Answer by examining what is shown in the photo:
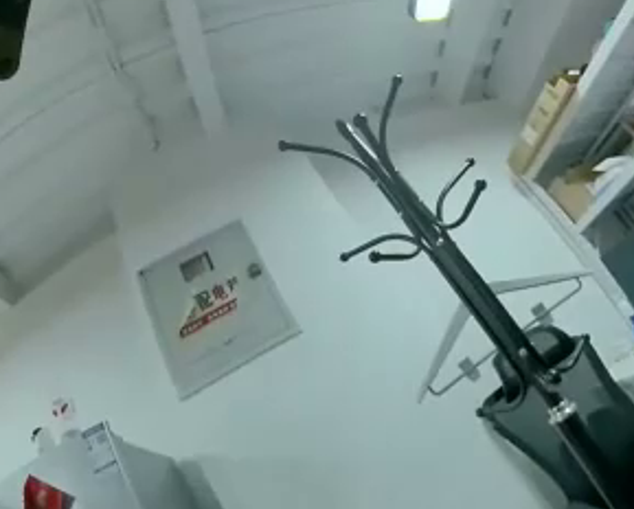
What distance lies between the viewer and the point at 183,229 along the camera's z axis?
152.4 cm

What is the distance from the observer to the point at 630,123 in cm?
145.3

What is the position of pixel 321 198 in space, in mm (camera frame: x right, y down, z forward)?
(15, -244, 1532)

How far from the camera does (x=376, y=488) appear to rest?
0.859m

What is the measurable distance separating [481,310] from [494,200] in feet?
5.010

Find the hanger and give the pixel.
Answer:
[472,347]

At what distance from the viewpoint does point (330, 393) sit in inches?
41.44

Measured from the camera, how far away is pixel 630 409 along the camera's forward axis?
71.4 cm

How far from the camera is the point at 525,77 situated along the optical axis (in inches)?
82.79

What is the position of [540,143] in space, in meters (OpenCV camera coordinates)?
(1.119, -0.664, 1.525)

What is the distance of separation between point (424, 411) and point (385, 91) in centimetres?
210.4

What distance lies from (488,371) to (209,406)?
0.993 m

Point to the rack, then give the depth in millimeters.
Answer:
(479, 297), 517 millimeters

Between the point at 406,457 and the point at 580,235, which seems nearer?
the point at 406,457

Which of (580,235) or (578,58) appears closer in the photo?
(580,235)

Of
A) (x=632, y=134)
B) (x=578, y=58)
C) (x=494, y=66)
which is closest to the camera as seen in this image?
(x=632, y=134)

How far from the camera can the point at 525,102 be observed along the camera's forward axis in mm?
2210

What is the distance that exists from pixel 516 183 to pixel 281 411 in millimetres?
1816

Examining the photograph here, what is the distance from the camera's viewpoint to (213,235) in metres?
1.477
